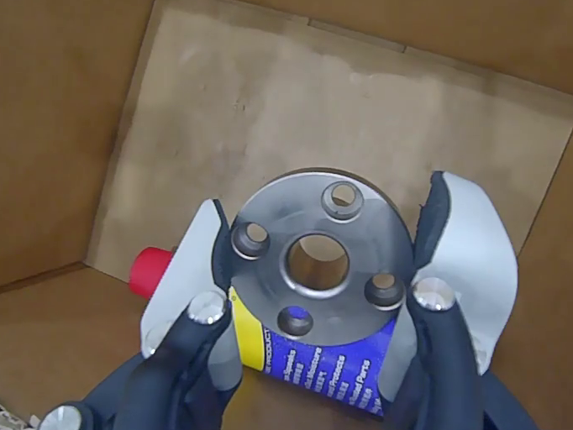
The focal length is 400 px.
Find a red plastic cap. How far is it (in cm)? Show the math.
Position in the image: (148, 268)
Edges: (135, 293), (158, 249)
Apparent size = sqrt((158 - 135)^2 + (293 - 249)^2) = 50 px
True size ≈ 3.0 cm
Distance = focal length * true size / apparent size = 400 * 3.0 / 50 = 24.0 cm
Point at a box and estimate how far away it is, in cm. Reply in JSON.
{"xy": [62, 18], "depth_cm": 21.3}
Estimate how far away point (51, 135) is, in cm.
23.4
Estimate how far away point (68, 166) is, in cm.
25.5
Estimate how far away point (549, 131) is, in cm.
23.3
